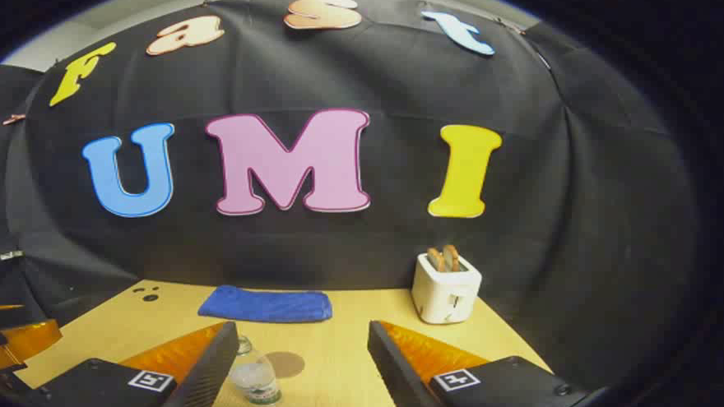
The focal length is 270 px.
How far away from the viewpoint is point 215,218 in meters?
0.590

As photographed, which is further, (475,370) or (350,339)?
(350,339)

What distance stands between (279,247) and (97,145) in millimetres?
608

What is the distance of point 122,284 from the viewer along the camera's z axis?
53.5cm

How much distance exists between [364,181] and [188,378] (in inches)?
23.16

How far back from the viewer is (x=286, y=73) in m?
0.501

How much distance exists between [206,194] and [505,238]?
0.876 meters

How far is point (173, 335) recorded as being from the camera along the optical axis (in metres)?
0.421

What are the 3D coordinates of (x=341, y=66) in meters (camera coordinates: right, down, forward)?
(-0.026, -0.353, 0.519)

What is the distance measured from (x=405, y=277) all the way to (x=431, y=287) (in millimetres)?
186

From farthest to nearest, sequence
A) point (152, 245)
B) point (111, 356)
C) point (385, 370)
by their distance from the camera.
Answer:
point (152, 245)
point (111, 356)
point (385, 370)

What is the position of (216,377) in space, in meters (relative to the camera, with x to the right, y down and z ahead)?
(-0.061, 0.089, 0.079)

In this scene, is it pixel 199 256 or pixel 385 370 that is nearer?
pixel 385 370

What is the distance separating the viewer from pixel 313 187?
61.0 cm

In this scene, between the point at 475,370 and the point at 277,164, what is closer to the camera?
the point at 475,370

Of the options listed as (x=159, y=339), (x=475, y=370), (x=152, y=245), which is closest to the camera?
(x=475, y=370)

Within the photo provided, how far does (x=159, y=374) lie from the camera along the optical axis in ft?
0.170

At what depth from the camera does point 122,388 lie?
0.035 m

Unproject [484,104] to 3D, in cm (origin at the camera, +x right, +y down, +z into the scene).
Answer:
(33.7, -29.7, 59.6)

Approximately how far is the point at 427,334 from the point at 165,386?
2.036ft

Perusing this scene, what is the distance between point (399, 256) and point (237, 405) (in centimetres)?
58.3

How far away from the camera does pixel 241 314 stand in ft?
1.829

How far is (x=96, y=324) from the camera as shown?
33.1 cm
